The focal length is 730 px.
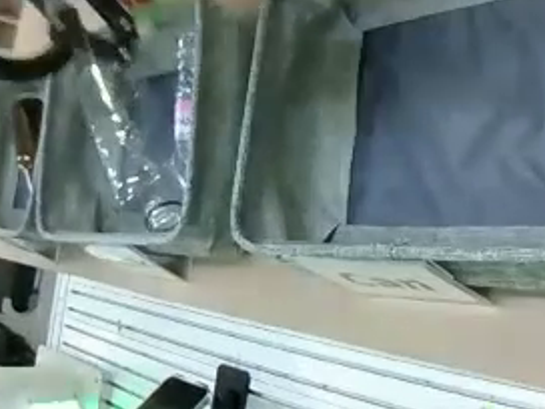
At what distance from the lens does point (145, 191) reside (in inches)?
30.65

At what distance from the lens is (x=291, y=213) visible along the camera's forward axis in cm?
55.7

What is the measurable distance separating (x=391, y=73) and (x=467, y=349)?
21.4 cm

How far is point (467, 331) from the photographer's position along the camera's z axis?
467mm

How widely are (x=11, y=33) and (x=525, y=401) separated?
98.06 inches

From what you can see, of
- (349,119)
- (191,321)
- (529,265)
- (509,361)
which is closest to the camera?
(529,265)

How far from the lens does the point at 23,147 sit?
989 mm

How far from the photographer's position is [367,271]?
1.508ft

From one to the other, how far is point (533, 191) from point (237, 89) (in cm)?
27.5

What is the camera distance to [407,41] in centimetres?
53.9

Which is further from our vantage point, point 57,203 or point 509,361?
point 57,203

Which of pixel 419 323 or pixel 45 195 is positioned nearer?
pixel 419 323

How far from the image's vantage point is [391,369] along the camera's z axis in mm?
678

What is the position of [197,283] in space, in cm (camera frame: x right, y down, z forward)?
(-7.2, 7.5, 69.2)

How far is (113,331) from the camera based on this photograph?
3.474 ft

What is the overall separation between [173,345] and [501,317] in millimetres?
577

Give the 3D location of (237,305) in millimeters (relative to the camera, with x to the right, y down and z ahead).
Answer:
(-31, 90, 643)

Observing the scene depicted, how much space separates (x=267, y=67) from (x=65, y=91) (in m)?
0.356

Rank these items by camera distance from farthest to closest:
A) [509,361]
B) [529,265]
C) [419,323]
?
1. [419,323]
2. [509,361]
3. [529,265]

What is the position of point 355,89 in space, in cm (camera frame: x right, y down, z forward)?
(6.5, -9.1, 56.8)

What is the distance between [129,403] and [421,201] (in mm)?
646

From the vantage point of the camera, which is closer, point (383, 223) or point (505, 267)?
point (505, 267)

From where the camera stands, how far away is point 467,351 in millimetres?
464
